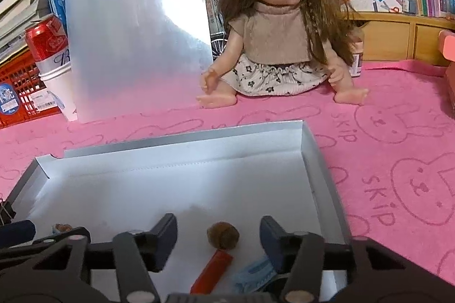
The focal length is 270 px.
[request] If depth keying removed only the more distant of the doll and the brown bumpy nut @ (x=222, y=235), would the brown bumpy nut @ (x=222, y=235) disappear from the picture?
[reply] no
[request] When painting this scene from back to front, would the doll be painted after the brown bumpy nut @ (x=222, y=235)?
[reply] no
